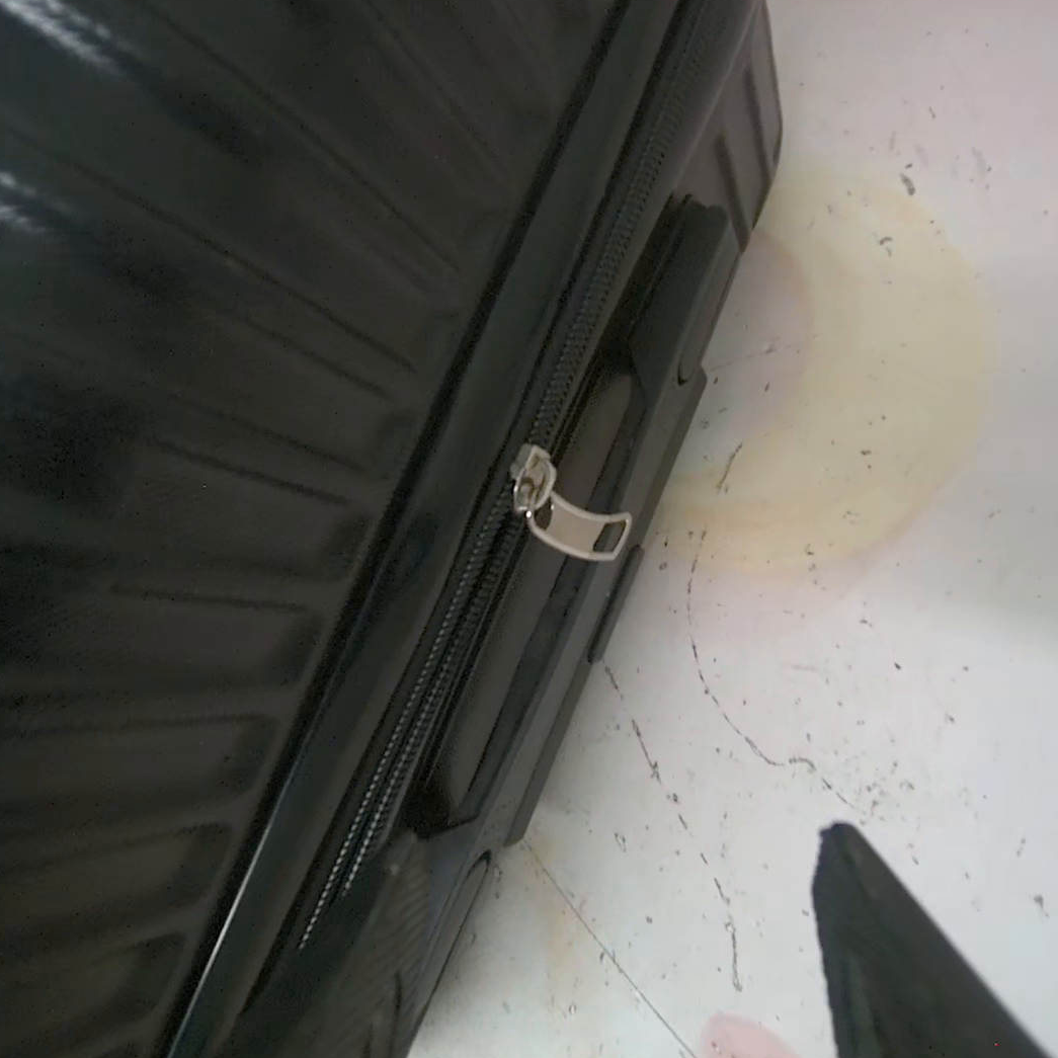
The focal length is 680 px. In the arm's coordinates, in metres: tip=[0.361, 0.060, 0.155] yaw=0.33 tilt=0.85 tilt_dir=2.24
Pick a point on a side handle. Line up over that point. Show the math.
Side handle: pixel (660, 331)
Going straight down, the gripper lands at: (770, 797)
Offset right in the image: about -0.009 m
Offset up in the image: about 0.115 m
Image right, in the arm's axes = (cos(yaw), sin(yaw)) = (cos(0.33), sin(0.33)) = (0.946, 0.324)
Image up, in the arm's axes = (-sin(yaw), cos(yaw)) = (-0.324, 0.946)
Move = offset right * image right + offset up * image up = -0.009 * (0.946, 0.324) + 0.115 * (-0.324, 0.946) = (-0.046, 0.106) m
Goal = tip + move = (0.361, 0.060) + (-0.046, 0.106) = (0.315, 0.166) m
Length of the move = sqrt((-0.046)^2 + 0.106^2) = 0.116 m
Lined up before the move (within 0.02 m)? 0.116 >= 0.02, so no
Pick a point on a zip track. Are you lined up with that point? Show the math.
Zip track: pixel (446, 644)
Going straight down, the gripper lands at: (770, 797)
Offset right in the image: about -0.047 m
Offset up in the image: about 0.034 m
Image right, in the arm's axes = (cos(yaw), sin(yaw)) = (cos(0.33), sin(0.33)) = (0.946, 0.324)
Image up, in the arm's axes = (-sin(yaw), cos(yaw)) = (-0.324, 0.946)
Move = offset right * image right + offset up * image up = -0.047 * (0.946, 0.324) + 0.034 * (-0.324, 0.946) = (-0.055, 0.017) m
Goal = tip + move = (0.361, 0.060) + (-0.055, 0.017) = (0.306, 0.077) m
Length of the move = sqrt((-0.055)^2 + 0.017^2) = 0.058 m
Lined up (within 0.02 m)? 0.058 >= 0.02, so no
